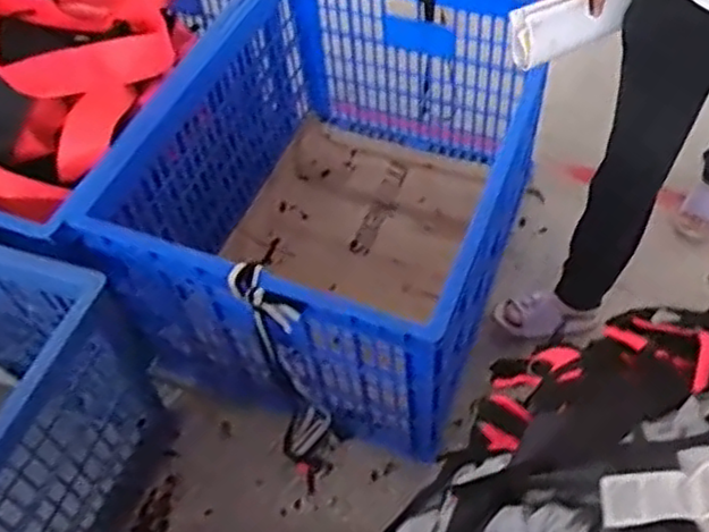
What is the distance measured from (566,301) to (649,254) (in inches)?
13.10

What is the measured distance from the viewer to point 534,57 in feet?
3.909

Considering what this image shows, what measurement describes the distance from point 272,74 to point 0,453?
96.8cm

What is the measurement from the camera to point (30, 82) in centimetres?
124.2

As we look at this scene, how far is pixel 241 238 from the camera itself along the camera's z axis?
66.20 inches

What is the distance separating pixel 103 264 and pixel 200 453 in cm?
42.5

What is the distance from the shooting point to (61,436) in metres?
1.167

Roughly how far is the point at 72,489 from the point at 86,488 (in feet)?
0.136

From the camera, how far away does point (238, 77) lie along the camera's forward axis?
1530 millimetres

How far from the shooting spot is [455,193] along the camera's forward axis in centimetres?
175.8

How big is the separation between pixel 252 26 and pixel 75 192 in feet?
1.677

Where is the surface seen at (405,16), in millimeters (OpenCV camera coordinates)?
(113, -556, 1616)

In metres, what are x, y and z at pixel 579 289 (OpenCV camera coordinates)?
(0.455, 0.047, 1.494)

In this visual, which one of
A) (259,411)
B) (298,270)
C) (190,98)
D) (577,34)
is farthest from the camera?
(298,270)

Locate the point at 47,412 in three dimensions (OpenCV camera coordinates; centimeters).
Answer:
(-42.4, 19.9, 111.2)

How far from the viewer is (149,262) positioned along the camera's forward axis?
1206mm

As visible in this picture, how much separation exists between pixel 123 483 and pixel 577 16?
1.131m

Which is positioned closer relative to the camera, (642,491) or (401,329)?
(642,491)

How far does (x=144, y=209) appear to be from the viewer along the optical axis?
1347 millimetres

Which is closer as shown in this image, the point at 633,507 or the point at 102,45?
the point at 633,507

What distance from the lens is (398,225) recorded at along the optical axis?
1.726 meters

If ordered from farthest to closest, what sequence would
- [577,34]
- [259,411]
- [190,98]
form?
[259,411] → [190,98] → [577,34]
